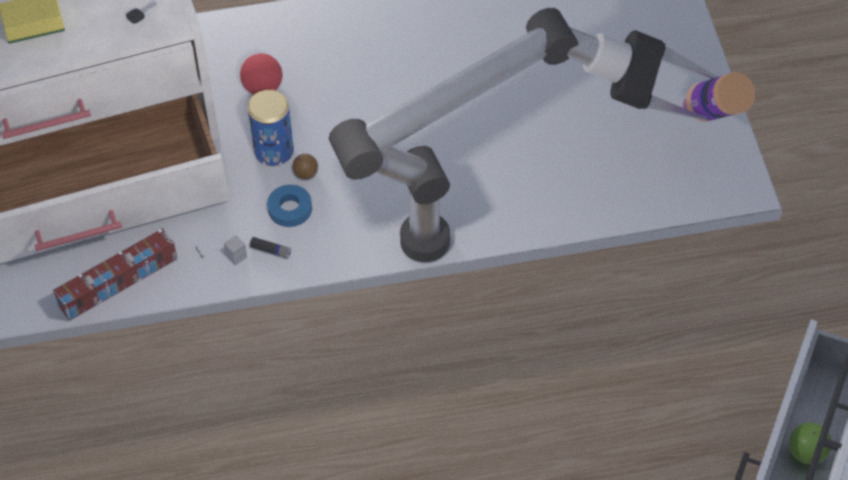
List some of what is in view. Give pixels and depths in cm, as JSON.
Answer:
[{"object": "ball", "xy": [305, 166], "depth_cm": 301.4}]

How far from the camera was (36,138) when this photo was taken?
3021mm

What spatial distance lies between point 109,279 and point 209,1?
133.5 cm

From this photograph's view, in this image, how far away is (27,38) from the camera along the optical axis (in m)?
2.871

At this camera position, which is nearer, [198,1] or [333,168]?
[333,168]

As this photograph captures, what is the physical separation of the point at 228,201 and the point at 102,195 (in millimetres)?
224

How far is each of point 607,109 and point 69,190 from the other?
2.927 ft

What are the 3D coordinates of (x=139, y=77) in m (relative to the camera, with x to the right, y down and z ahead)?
(-0.439, -0.251, 2.899)

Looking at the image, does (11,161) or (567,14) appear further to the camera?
(567,14)

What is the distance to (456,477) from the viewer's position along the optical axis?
3414 mm

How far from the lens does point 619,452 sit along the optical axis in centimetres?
343.8

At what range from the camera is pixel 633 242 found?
299.7 centimetres

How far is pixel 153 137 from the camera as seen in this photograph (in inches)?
121.27

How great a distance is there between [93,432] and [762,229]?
1359 mm

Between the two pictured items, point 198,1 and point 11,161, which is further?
point 198,1

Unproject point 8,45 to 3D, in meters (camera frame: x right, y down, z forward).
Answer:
(-0.635, -0.297, 2.869)

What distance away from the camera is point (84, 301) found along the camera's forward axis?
2884 mm

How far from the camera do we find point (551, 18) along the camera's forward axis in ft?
9.424
